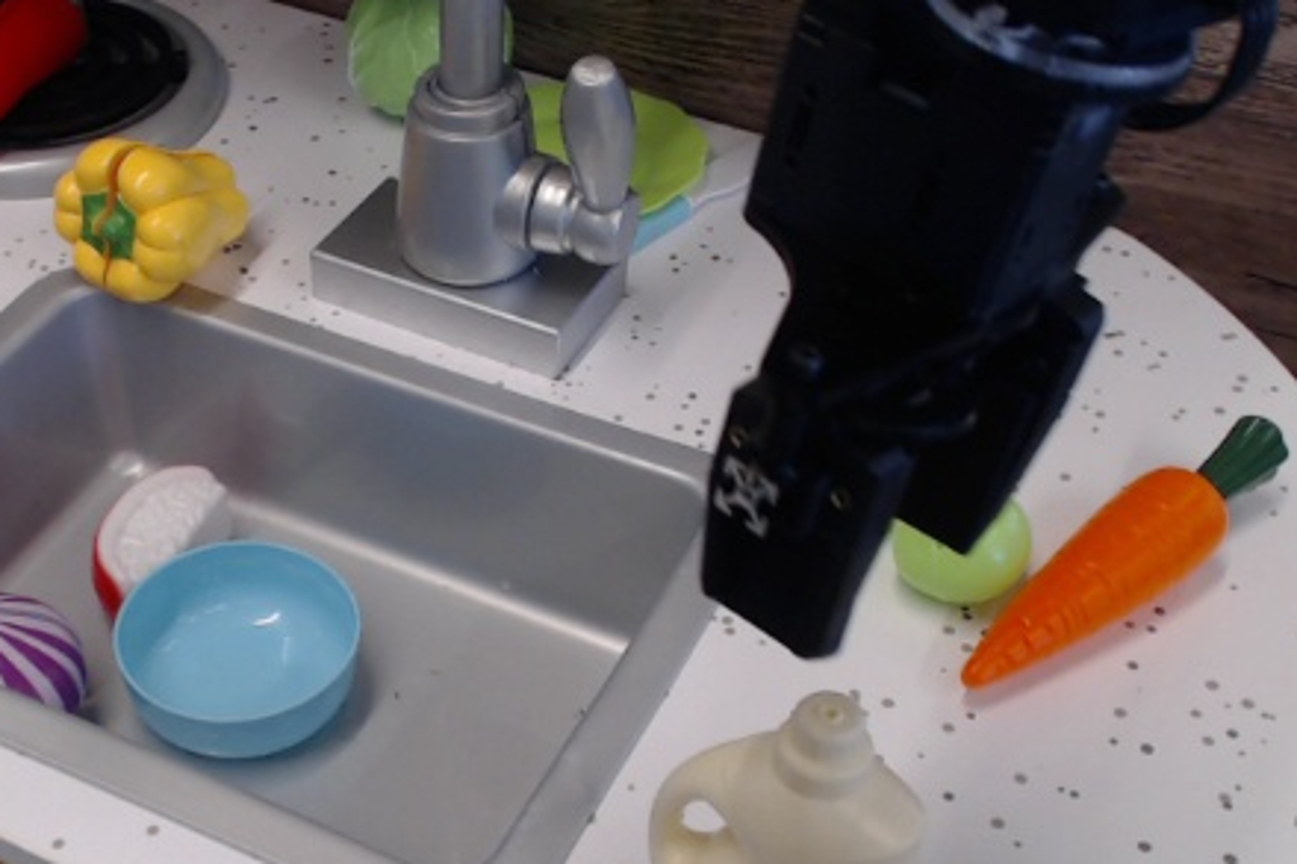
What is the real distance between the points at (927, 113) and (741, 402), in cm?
5.1
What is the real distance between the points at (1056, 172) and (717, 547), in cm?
8.1
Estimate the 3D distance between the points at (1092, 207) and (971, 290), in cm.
5.3
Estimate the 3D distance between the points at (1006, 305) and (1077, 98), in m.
0.040
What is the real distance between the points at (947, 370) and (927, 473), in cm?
4.8
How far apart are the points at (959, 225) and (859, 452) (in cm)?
3.8
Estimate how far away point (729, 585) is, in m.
0.316
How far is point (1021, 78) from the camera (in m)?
0.251
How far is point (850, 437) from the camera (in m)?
0.277
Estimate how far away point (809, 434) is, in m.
0.278
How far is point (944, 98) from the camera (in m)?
0.266
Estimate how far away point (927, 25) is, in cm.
26.1
